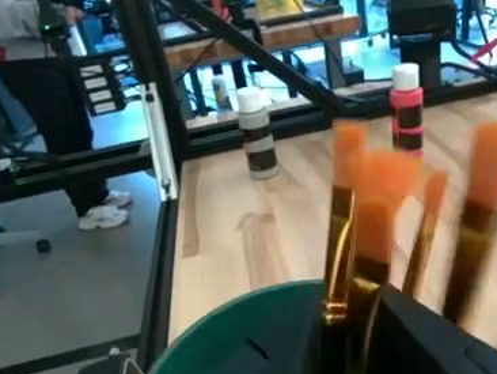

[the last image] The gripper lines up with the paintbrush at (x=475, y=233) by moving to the right.
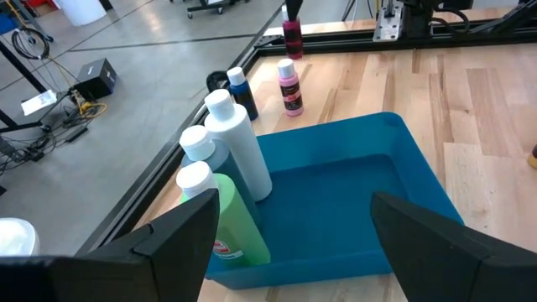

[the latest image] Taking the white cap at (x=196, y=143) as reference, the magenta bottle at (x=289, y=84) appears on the right side in the photo.
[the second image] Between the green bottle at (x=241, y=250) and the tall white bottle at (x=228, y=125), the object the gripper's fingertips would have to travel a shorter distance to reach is the green bottle.
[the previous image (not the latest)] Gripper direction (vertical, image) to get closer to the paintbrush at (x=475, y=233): up.
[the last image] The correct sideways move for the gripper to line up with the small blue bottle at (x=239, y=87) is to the left.
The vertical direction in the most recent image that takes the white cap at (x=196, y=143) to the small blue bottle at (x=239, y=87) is up.
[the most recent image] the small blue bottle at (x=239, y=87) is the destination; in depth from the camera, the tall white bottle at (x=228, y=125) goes farther
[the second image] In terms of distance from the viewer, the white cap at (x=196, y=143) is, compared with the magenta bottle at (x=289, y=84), closer.
